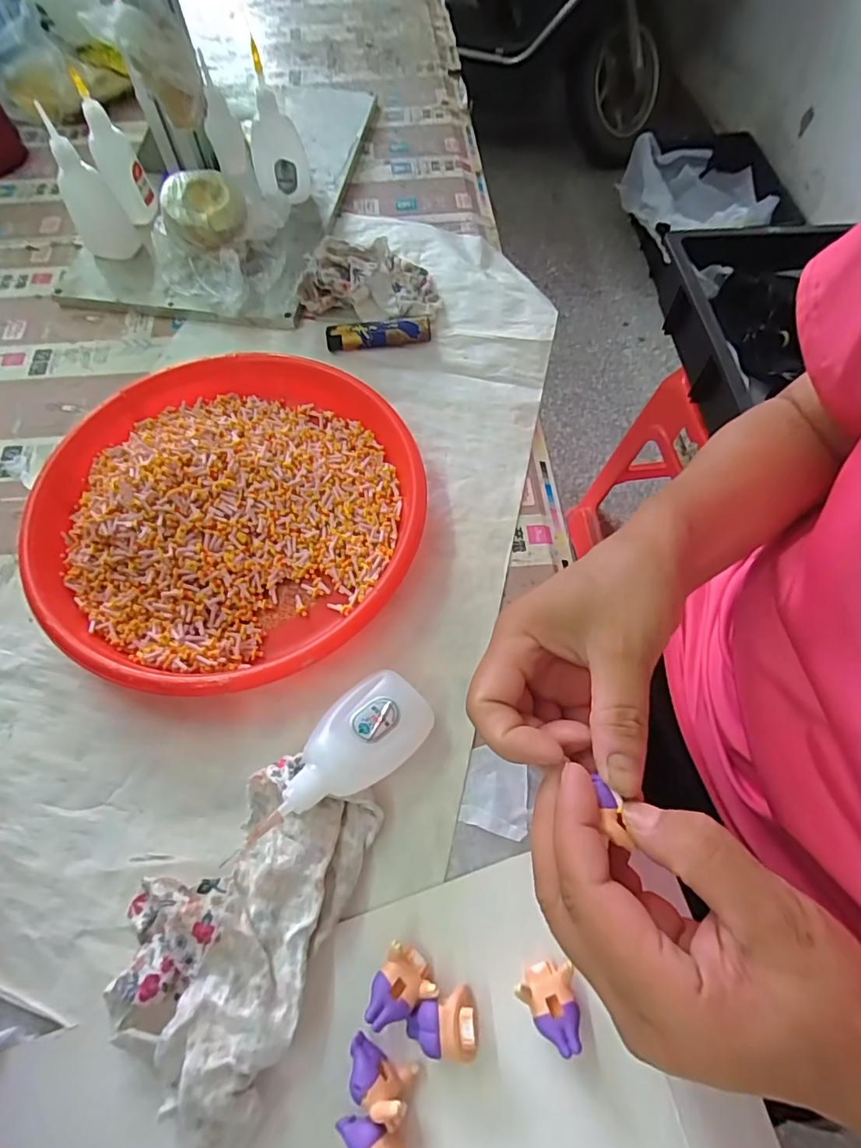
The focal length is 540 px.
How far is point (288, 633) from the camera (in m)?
0.314
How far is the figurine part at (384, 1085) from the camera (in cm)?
22.0
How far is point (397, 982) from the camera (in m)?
0.228
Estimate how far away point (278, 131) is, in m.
0.438
